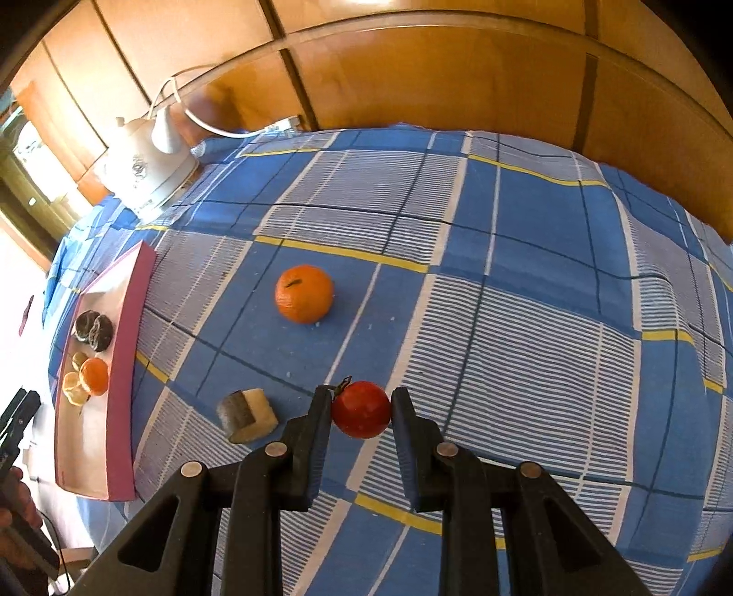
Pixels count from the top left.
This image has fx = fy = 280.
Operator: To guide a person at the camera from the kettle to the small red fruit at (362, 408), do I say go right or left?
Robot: Right
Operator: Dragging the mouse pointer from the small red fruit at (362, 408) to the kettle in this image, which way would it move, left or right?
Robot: Left
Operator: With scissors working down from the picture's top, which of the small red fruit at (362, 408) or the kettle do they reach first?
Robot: The kettle
